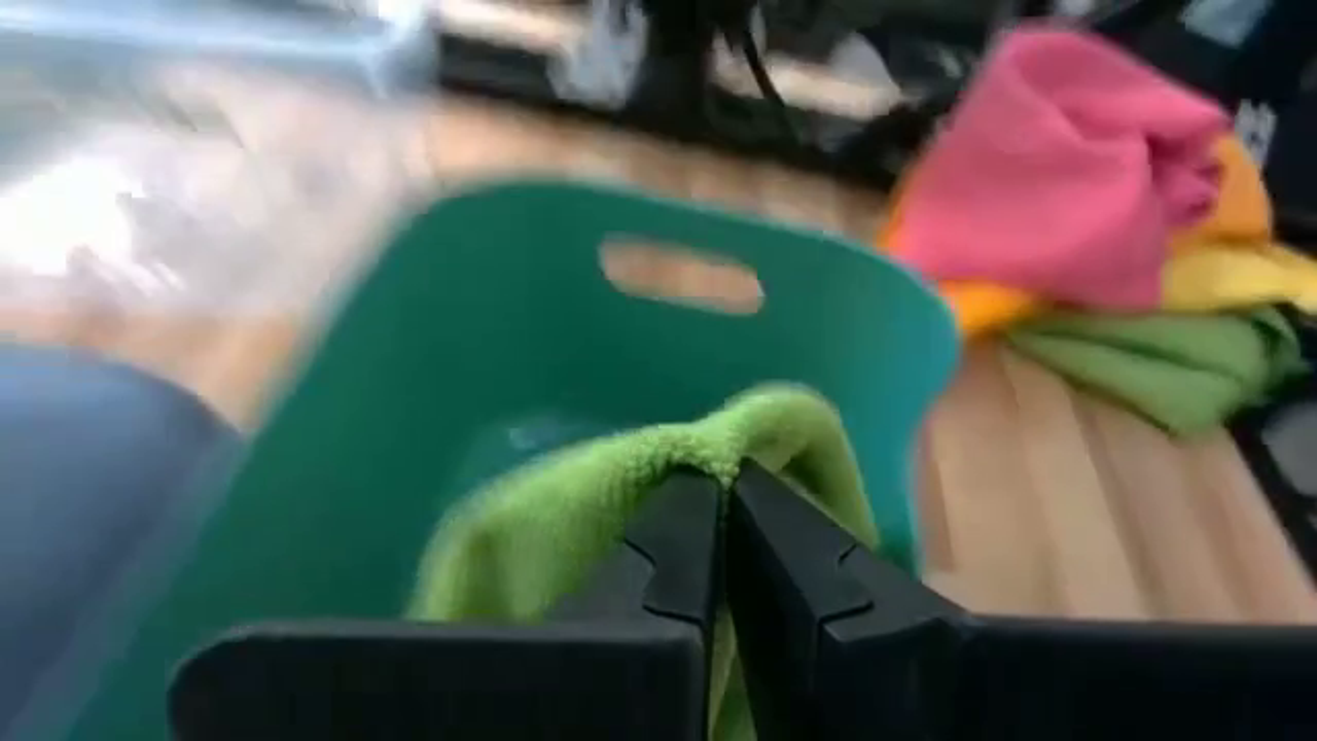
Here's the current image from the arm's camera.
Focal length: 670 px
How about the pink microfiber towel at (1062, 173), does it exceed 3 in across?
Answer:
Yes
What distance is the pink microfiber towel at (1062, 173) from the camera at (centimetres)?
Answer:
37.0 cm
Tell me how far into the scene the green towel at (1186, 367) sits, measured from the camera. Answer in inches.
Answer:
15.0 in
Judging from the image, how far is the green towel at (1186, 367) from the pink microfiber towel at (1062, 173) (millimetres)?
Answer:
134 mm
